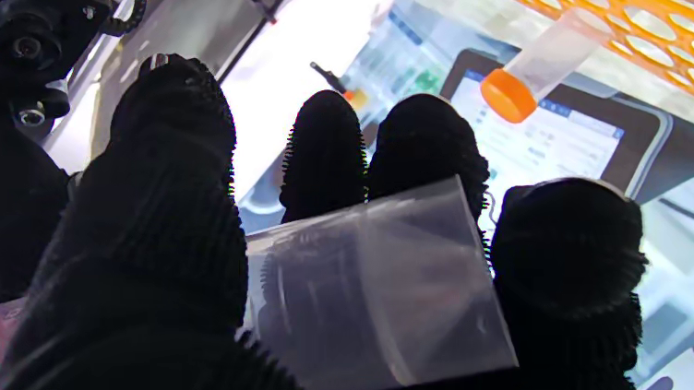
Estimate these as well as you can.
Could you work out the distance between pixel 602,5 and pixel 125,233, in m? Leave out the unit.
0.303
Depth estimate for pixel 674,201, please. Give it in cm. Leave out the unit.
65.7
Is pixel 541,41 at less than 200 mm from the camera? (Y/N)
N
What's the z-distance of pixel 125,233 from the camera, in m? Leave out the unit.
0.069
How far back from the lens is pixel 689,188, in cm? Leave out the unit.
65.3
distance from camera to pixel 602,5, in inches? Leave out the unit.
11.6
